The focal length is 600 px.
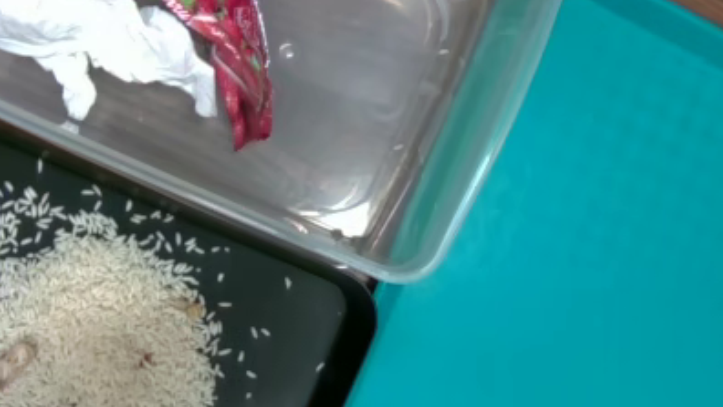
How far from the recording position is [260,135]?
1.009 ft

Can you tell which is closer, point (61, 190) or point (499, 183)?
point (61, 190)

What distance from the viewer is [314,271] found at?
33.2 centimetres

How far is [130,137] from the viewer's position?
317 mm

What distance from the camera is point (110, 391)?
0.31 meters

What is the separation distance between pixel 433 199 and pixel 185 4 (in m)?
0.15

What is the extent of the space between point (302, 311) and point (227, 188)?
8.0 centimetres

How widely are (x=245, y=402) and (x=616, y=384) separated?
0.745 feet

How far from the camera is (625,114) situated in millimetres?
366

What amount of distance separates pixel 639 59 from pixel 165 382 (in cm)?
33.8

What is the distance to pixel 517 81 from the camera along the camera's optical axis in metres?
0.25

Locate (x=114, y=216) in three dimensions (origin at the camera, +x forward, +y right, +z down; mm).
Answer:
(317, -132, 7)

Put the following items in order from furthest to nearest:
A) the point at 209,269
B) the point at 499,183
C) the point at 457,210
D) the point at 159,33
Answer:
the point at 499,183 → the point at 209,269 → the point at 159,33 → the point at 457,210

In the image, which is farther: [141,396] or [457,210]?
[141,396]

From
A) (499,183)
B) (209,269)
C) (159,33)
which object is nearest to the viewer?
(159,33)

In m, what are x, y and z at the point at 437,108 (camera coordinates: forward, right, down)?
(0.344, 0.043, -0.054)

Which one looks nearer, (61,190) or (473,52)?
(61,190)

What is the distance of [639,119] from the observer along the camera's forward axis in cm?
36.7

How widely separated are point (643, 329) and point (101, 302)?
32.1 centimetres

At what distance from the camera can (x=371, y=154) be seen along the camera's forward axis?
0.34 meters

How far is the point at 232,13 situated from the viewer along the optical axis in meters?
0.29

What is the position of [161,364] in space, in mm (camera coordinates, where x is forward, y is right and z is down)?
(317, -109, 88)

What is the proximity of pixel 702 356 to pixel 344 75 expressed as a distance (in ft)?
0.94
